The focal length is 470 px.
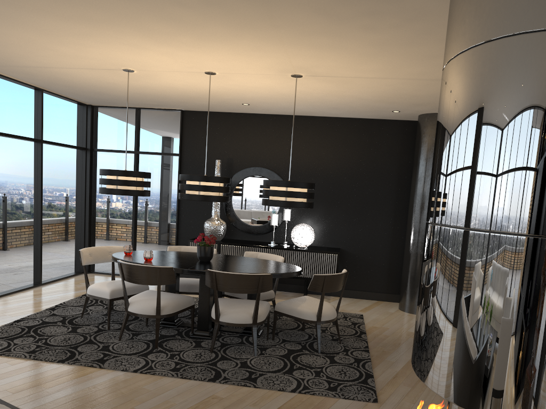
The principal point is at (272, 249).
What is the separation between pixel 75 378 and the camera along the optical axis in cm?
370

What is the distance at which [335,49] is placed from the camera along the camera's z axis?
3799 mm

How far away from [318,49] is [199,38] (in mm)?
962

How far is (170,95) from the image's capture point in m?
6.23

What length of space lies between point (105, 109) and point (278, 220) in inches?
131

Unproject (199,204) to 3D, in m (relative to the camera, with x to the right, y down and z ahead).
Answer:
(-1.18, -0.72, 7.53)

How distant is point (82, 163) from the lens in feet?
24.9

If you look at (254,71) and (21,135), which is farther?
(21,135)

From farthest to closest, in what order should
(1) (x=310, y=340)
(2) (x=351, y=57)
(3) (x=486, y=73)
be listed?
(1) (x=310, y=340), (2) (x=351, y=57), (3) (x=486, y=73)

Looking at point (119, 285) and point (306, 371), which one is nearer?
point (306, 371)

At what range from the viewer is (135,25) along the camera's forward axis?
11.7ft

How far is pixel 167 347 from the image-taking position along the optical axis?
14.8ft

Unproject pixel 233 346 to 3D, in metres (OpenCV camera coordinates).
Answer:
(-0.39, 0.96, 4.64)

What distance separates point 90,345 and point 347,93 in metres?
3.85

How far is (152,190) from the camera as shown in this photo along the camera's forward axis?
25.0 ft

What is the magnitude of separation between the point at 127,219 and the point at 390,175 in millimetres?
4253

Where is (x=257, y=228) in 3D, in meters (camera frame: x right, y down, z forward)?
(-0.25, -0.33, 7.40)

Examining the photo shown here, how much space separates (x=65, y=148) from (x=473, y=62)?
6.80 metres

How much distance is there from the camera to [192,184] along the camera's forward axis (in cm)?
476

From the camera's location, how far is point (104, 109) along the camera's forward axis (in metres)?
7.57

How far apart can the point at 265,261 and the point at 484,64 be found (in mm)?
3977

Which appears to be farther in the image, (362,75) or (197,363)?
(362,75)

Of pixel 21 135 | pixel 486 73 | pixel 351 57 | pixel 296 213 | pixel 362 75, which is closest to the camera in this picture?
pixel 486 73
